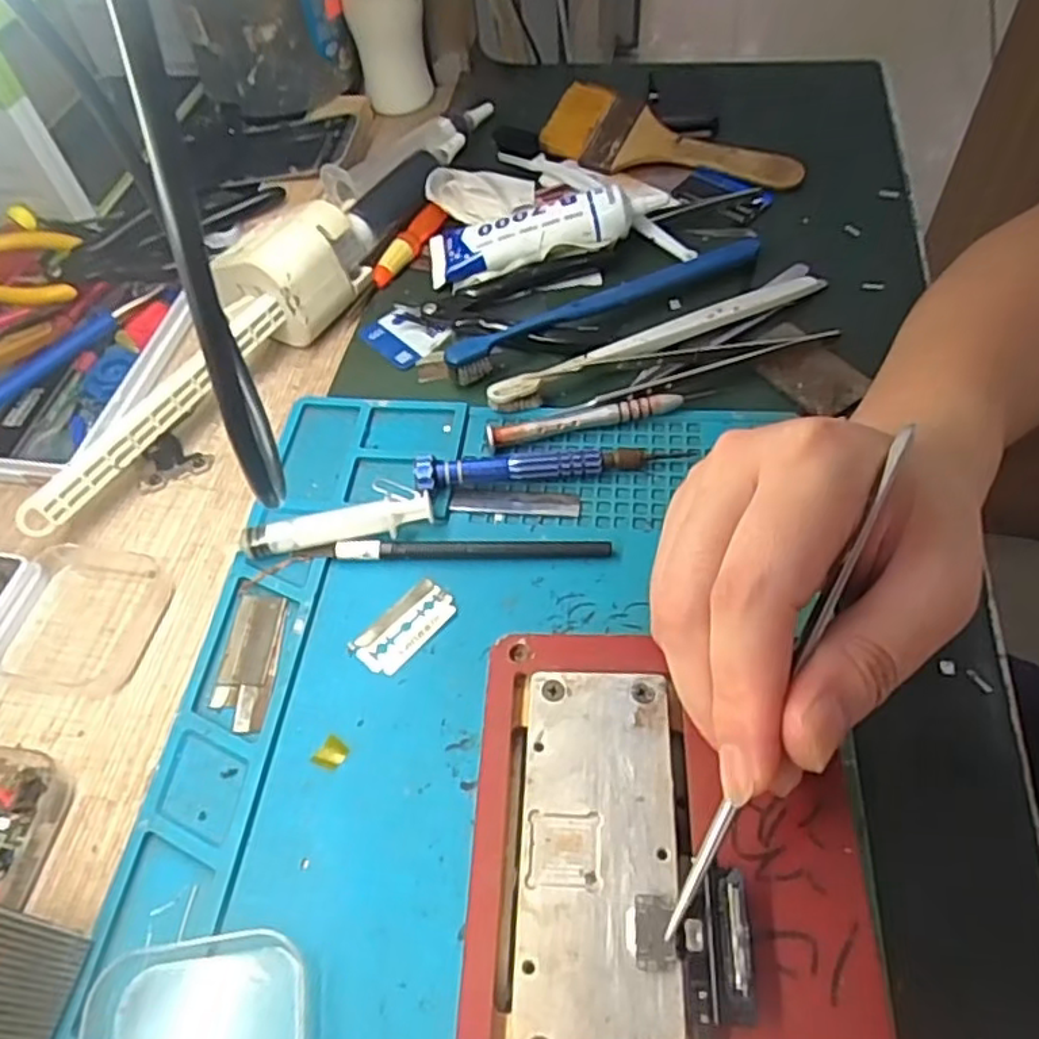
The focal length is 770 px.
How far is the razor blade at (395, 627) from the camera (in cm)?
30.9
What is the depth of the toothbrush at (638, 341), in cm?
38.8
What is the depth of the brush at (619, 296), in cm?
40.4
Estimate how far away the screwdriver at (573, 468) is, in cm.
34.4
